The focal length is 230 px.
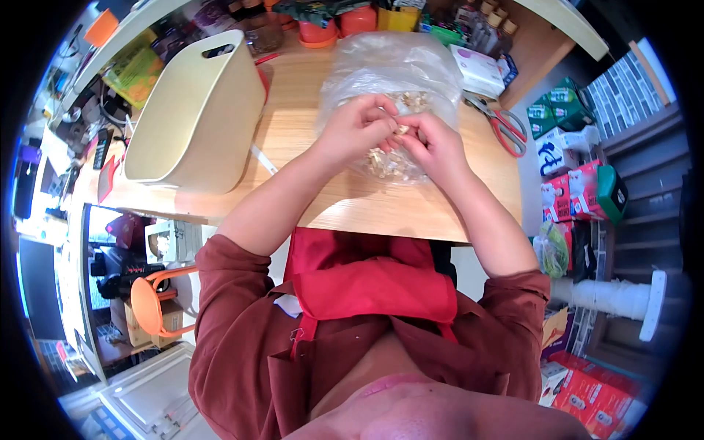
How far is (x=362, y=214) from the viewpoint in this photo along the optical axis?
0.333 m

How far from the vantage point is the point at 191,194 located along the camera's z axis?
0.349 metres

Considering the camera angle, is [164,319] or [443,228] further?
[164,319]

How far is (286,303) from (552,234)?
1.242m

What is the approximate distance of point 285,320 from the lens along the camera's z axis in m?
0.226

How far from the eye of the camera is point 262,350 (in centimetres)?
18.0

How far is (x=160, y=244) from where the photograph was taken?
0.966 metres

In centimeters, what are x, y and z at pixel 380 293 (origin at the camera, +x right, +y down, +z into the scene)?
(3.4, 8.7, 27.4)

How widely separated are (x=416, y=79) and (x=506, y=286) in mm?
310

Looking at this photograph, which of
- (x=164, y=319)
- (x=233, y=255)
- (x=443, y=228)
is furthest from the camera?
(x=164, y=319)

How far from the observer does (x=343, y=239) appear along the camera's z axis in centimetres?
58.4

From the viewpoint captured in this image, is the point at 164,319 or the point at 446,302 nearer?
the point at 446,302

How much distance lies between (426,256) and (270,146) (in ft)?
1.489

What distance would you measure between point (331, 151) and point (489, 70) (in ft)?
1.194

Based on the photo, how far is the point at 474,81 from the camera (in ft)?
1.019

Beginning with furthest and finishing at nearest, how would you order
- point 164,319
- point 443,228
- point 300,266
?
point 164,319 → point 300,266 → point 443,228

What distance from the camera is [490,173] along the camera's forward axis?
339 mm

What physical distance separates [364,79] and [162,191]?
43.8 centimetres

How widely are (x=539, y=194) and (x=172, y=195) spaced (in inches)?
70.32

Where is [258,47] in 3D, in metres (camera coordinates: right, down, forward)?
(-0.210, -0.387, 0.343)

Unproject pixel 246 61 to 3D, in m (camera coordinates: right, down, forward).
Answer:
(-0.161, -0.245, 0.242)

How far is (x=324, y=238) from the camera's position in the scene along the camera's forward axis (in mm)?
578

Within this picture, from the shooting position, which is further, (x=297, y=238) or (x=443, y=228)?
(x=297, y=238)
